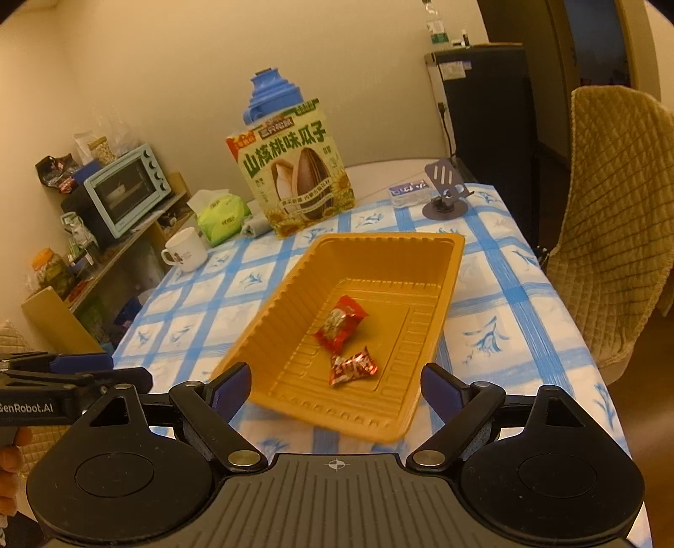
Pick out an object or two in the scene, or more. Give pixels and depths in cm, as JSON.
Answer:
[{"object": "orange plastic tray", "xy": [277, 304], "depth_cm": 38.5}, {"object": "toaster oven", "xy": [126, 187], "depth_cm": 113.6}]

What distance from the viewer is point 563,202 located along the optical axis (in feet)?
5.516

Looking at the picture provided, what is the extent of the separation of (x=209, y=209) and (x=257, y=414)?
0.597m

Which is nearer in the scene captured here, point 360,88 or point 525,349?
point 525,349

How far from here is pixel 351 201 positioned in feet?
2.204

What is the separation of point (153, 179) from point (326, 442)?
1478mm

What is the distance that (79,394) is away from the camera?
0.134 m

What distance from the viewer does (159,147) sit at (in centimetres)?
124.9

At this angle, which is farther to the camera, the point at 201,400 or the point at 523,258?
the point at 523,258

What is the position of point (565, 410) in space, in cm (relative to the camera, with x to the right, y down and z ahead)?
(6.4, 3.3, 6.7)

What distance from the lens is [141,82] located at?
101.1cm

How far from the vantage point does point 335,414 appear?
1.014ft

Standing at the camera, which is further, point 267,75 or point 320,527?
point 267,75

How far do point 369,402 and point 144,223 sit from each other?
49.82 inches

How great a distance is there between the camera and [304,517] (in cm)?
4.2

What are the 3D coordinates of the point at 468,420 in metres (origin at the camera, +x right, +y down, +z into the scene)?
(0.033, 0.032, 0.070)

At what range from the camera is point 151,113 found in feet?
3.681

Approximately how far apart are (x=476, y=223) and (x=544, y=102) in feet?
8.613
